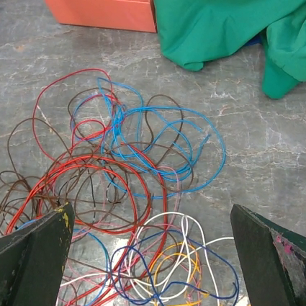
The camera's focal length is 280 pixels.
Q1. How much do the fingers need to go left or right to get in line with the green garment near (250, 29)? In cm, please. Round it. Tell me briefly.
A1. Roughly 13cm right.

